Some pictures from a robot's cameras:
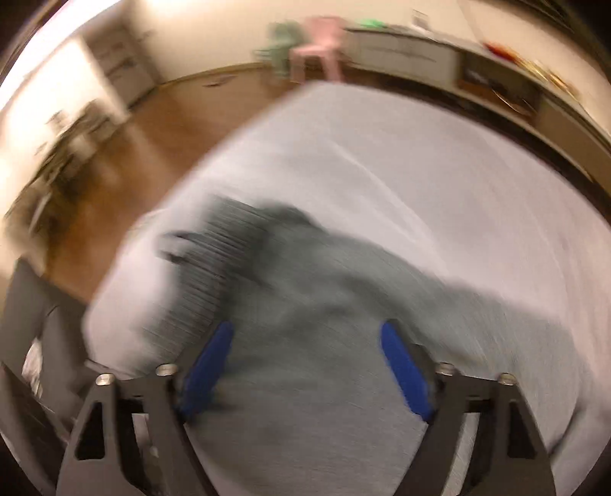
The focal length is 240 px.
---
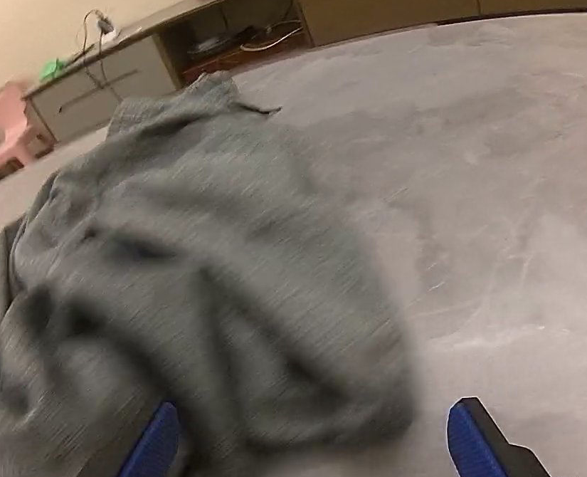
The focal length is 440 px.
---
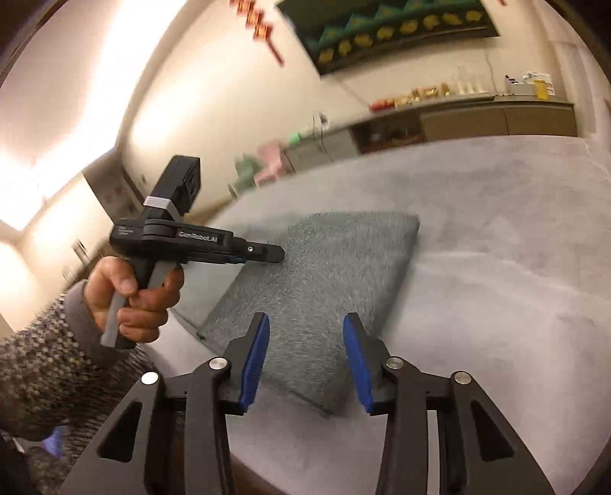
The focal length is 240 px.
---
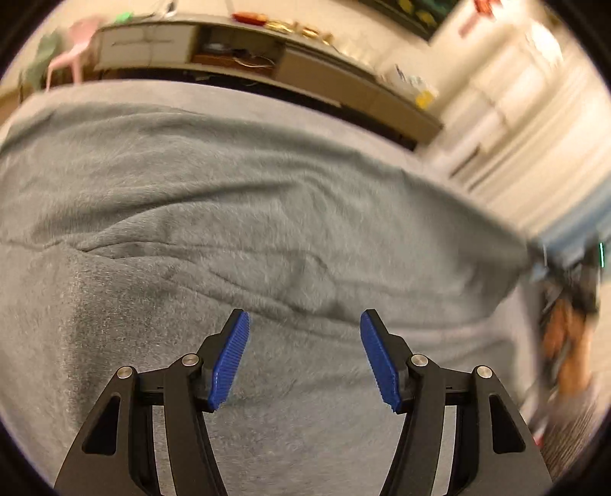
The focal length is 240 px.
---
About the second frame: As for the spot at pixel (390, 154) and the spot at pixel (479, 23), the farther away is the spot at pixel (479, 23).
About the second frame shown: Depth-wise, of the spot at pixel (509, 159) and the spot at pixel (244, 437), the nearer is the spot at pixel (244, 437).
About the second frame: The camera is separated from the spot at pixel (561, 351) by 6.6 inches.
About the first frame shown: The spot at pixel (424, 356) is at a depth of 3.1 inches.
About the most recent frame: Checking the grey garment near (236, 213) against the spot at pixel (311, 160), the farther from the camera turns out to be the spot at pixel (311, 160).
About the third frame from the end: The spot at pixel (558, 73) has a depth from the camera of 13.0 inches.
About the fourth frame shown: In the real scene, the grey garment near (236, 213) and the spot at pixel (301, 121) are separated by 7.0 inches, point to point.
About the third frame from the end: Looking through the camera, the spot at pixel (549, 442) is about 5.6 inches away.
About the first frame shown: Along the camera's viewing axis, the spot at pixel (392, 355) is 3.8 inches out.
